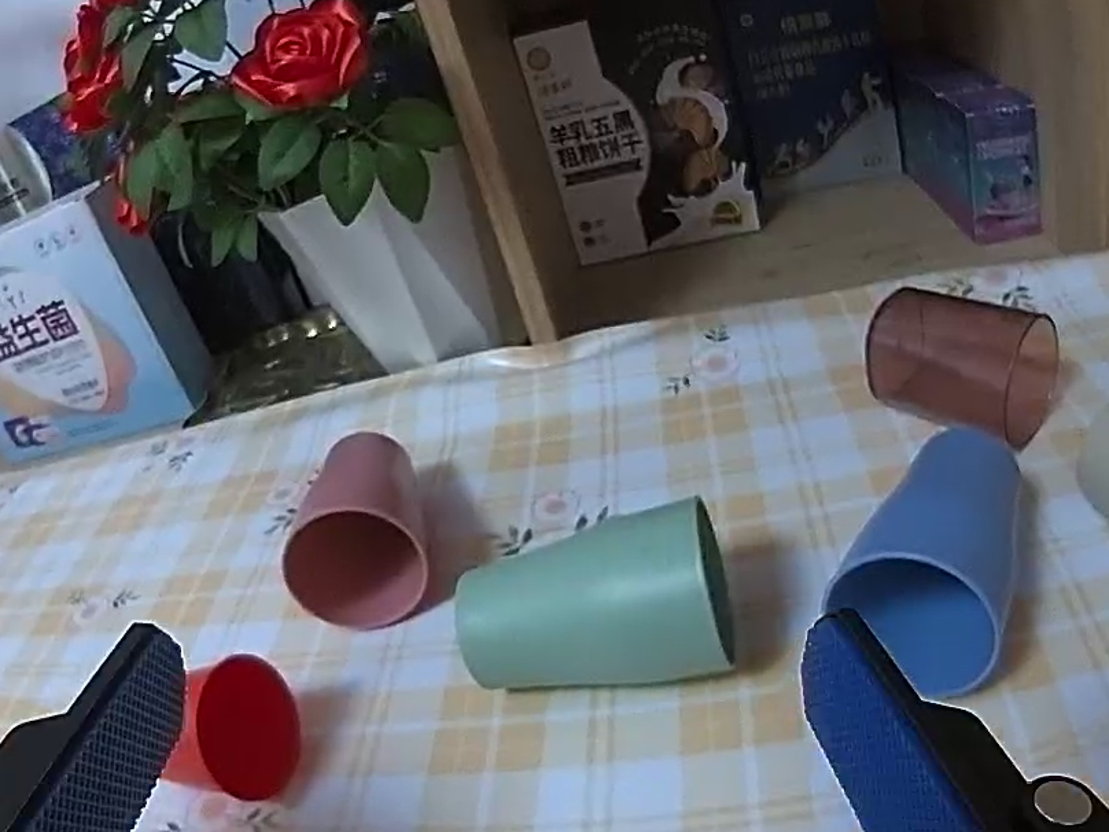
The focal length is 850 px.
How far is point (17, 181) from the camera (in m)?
0.77
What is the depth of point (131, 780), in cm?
9.4
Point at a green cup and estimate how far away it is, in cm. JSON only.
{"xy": [593, 596], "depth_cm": 31.1}
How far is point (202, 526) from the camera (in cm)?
54.9
